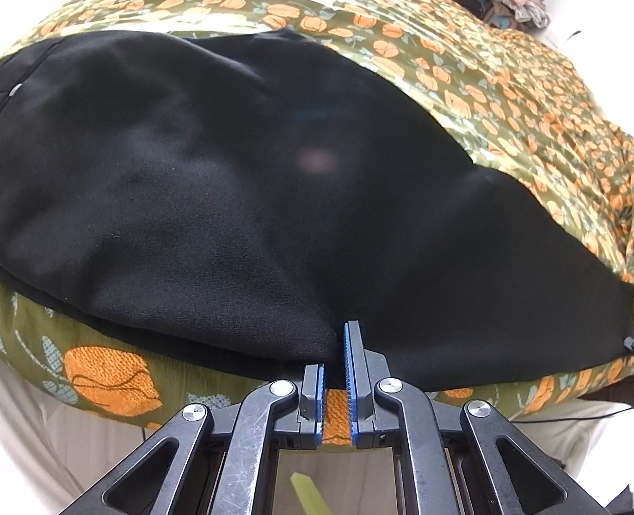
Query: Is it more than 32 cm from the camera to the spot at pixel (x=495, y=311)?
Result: no
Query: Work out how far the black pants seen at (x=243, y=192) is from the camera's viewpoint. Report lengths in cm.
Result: 13.3
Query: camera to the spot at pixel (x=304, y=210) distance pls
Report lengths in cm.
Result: 14.0
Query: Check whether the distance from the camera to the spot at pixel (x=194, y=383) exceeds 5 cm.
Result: yes
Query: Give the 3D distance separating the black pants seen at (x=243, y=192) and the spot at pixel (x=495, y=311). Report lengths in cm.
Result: 16.6
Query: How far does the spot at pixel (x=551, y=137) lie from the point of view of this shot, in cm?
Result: 40.7
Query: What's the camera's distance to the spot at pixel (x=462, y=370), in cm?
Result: 13.4
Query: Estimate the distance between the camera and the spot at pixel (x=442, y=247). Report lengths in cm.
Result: 15.8
